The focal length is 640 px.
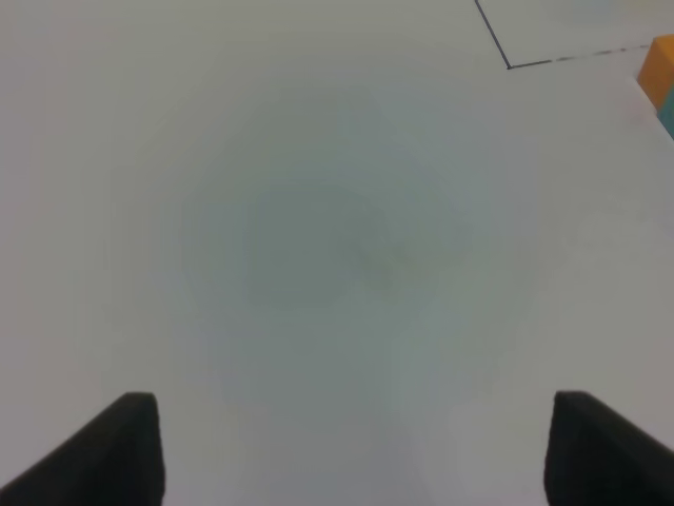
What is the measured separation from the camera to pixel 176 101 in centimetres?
50.7

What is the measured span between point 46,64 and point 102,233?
0.198 meters

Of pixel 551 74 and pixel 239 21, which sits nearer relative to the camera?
pixel 551 74

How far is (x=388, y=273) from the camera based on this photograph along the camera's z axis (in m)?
0.404

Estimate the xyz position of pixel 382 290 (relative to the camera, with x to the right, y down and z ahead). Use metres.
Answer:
(0.029, 0.025, 0.397)

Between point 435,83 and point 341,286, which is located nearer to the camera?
point 341,286

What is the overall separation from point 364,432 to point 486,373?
7.6 cm

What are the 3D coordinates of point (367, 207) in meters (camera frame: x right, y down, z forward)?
(0.021, -0.029, 0.436)

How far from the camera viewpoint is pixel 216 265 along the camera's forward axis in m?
0.415

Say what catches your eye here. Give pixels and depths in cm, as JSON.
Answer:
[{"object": "orange cube", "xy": [659, 67], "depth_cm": 46.3}]

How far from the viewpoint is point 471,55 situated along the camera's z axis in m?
0.517

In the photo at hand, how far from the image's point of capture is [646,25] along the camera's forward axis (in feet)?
1.720

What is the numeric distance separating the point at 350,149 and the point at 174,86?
159mm

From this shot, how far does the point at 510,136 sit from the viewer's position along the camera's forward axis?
46.5cm

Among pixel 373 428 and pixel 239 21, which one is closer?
pixel 373 428

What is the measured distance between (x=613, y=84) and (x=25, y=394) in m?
0.454

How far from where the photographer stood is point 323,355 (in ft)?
1.226

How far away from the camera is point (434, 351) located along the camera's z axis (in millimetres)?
372
